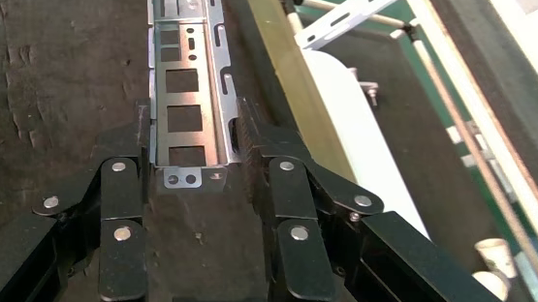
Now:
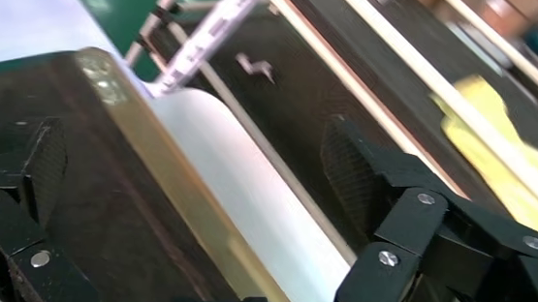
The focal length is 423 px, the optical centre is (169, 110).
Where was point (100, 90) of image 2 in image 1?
[254, 5]
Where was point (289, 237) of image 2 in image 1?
hidden
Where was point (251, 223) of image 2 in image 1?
hidden
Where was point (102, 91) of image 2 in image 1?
[256, 7]
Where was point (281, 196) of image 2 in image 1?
[397, 195]
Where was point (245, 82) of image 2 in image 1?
hidden
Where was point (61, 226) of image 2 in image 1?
hidden
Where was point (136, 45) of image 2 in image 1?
hidden
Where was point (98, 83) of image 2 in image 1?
out of view
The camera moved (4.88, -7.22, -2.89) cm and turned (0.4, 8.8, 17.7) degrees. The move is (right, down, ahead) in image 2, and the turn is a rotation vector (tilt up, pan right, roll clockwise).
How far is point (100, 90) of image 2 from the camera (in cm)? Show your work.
In image 1: (254, 5)
Lens distortion: small
With the camera's turn undone = (254, 5) rotated by (-0.4, -8.8, -17.7) degrees = (154, -1)
Shift in y = -1 − 90 = -91 px
Pixels from centre = -1 − 110 = -111 px
Depth = (focal length × move down − pixels from centre × move ahead) ÷ shift = (423 × (-7.22) − (-111) × (-2.89)) ÷ (-91) = (-3054.06 − 320.79) ÷ (-91) = -3374.85 ÷ (-91) = 37.1 cm
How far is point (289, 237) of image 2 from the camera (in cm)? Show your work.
In image 1: hidden, so can't triangulate
Estimated depth ≈ 44.2 cm
